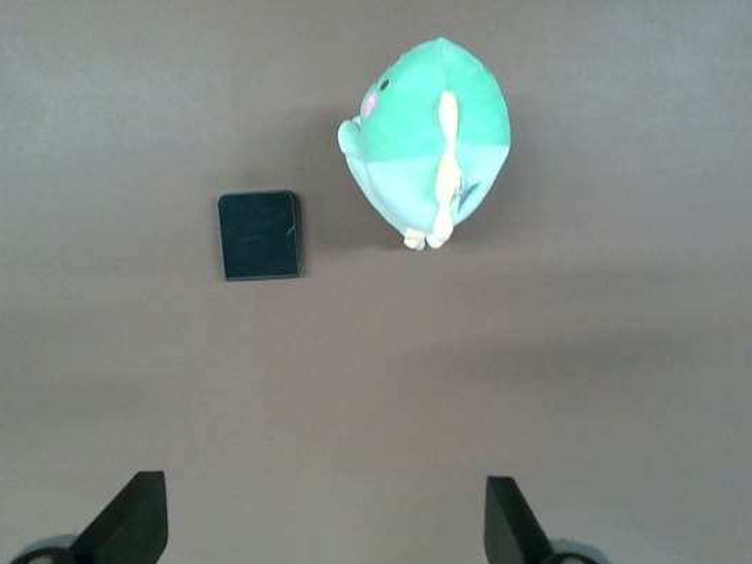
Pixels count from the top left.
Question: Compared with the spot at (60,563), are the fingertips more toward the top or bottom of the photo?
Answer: Top

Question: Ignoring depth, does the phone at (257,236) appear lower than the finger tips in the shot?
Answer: No

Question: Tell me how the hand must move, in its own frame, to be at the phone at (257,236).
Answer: Left by 9.1 cm, up by 7.0 cm and forward by 37.3 cm

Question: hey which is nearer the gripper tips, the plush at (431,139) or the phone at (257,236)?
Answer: The plush

